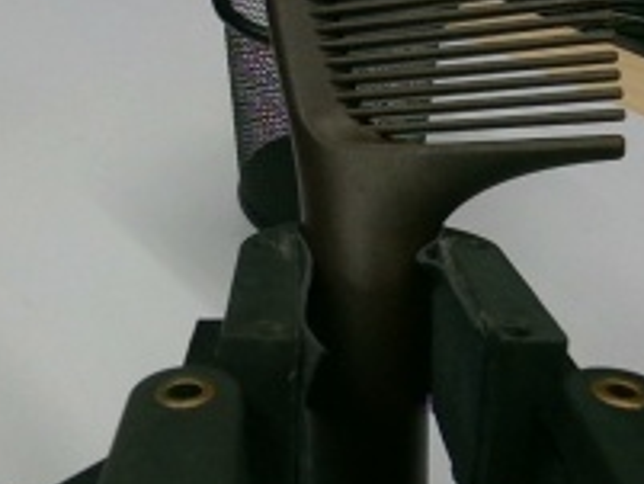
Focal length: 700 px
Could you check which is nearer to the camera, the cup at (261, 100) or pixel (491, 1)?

Pixel (491, 1).

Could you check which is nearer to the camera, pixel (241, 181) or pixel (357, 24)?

Pixel (357, 24).

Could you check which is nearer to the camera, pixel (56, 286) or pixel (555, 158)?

Pixel (555, 158).

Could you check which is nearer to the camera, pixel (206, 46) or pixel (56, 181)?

Pixel (56, 181).

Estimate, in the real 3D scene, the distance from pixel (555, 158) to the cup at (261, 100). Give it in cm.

17.8 cm.

